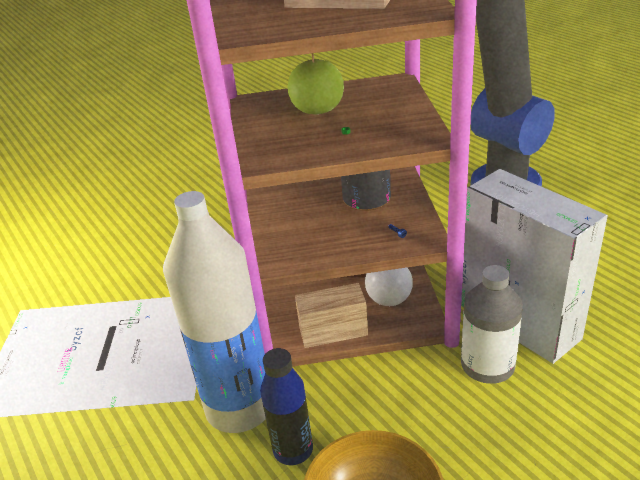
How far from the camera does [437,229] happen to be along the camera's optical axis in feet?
2.777

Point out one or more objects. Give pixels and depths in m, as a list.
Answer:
- bottle [491, 328]: 0.782 m

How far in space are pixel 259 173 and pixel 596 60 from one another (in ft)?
3.945

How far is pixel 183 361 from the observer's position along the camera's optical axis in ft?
3.004

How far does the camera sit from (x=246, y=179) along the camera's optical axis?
2.347ft

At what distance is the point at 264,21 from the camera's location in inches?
27.00

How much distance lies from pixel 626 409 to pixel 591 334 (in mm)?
126

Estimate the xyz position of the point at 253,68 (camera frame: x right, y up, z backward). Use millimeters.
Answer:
(-175, 452, -1754)

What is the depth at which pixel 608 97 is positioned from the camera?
1441 mm

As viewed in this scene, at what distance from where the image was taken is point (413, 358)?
2.898 ft

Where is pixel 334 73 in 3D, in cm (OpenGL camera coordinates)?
(1.7, 19.7, -78.8)

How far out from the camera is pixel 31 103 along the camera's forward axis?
1695 millimetres

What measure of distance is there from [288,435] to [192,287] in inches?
7.94

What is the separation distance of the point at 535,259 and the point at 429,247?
0.126m

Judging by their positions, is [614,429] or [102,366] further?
[102,366]

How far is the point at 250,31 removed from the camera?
2.181 ft

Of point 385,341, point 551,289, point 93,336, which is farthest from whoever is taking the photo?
point 93,336

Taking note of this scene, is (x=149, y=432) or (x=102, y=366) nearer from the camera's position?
(x=149, y=432)
